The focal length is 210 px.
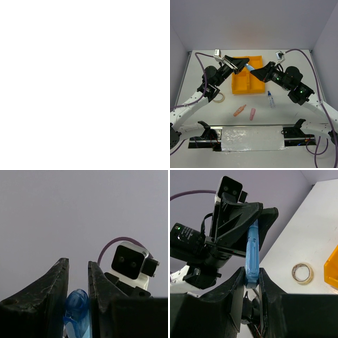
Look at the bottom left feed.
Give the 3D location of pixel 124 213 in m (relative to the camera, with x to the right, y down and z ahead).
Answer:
(0.146, -0.144, 0.738)

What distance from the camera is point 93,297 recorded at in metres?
0.085

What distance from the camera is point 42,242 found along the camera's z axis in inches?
29.65

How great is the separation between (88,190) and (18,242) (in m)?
0.312

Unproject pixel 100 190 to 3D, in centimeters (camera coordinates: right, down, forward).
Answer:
(6.1, -22.5, 72.9)

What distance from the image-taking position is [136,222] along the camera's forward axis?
0.742 m

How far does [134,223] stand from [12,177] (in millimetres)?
468

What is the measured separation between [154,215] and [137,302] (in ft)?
2.491

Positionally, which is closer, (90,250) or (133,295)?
(133,295)

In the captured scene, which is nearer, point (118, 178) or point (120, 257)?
point (120, 257)

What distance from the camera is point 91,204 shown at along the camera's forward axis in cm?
73.6

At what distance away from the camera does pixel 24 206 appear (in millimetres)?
738

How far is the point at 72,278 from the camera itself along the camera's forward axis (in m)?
0.768

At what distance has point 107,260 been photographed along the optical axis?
2.483 feet

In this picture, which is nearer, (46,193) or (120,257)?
(120,257)

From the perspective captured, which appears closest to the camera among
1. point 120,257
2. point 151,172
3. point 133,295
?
point 133,295

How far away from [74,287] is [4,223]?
342 mm

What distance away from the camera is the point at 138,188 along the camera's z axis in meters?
0.727

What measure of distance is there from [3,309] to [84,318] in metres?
0.094

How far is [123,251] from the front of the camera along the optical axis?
0.285 metres

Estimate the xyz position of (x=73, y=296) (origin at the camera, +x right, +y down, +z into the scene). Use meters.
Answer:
(-0.006, 0.026, 0.127)

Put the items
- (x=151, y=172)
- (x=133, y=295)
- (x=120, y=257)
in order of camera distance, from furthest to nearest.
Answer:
1. (x=151, y=172)
2. (x=120, y=257)
3. (x=133, y=295)

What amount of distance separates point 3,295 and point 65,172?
0.501 metres
